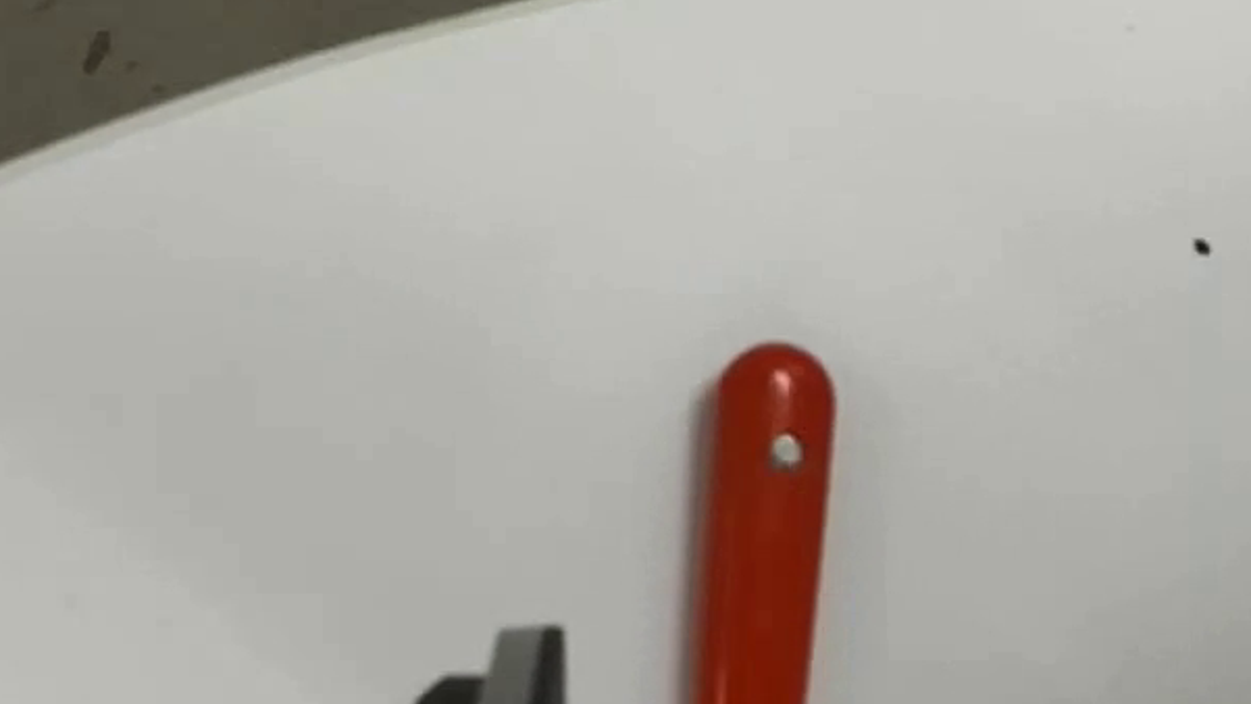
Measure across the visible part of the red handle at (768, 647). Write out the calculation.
Actual size ≈ 1.6 cm
Edge pixels: (699, 641), (811, 651)
Size in the image = √((811 - 699)² + (651 - 641)²) = 112 px
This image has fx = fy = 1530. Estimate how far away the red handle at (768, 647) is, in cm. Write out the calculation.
Distance from the camera = focal length × actual size / size in the image = 1530 × 1.6 / 112 = 21.9 cm
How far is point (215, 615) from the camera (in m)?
0.204
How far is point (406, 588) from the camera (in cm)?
21.1
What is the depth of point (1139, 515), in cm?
23.9
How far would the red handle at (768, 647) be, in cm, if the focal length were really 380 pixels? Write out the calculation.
Distance from the camera = focal length × actual size / size in the image = 380 × 1.6 / 112 = 5.4 cm
